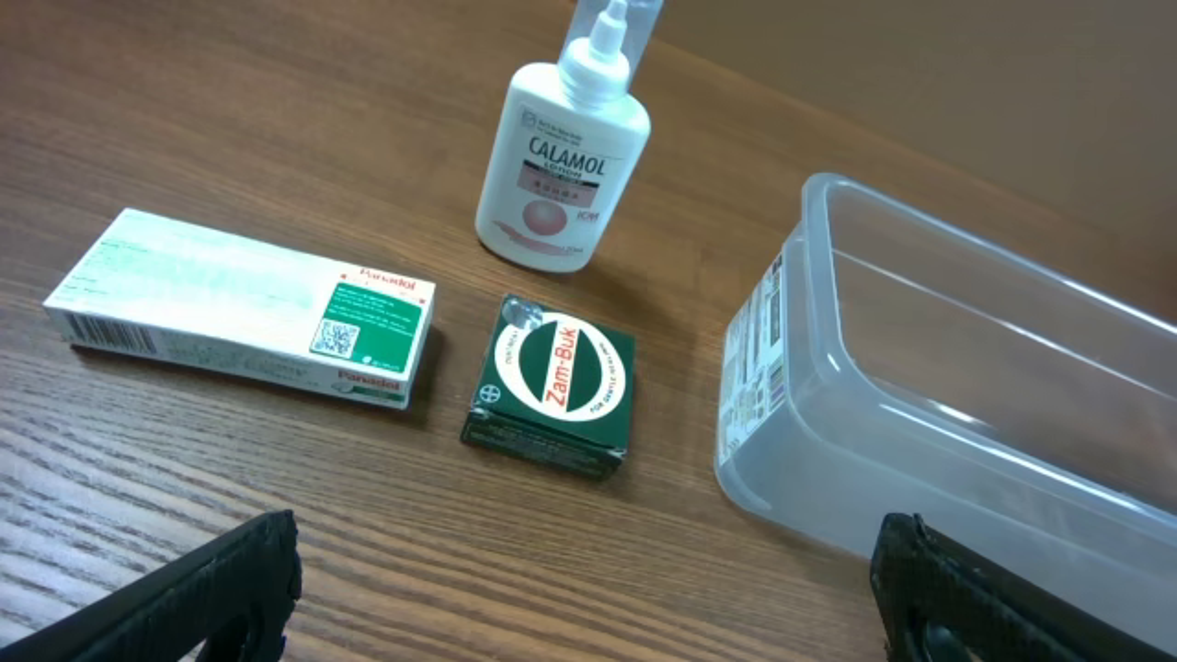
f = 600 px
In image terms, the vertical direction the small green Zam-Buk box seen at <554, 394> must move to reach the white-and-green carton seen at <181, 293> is up.
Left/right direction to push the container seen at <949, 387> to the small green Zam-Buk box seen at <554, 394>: left.
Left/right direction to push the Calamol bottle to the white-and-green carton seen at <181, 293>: left.
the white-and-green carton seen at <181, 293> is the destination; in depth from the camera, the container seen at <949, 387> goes closer
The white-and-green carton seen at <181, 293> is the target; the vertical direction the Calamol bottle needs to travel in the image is down.
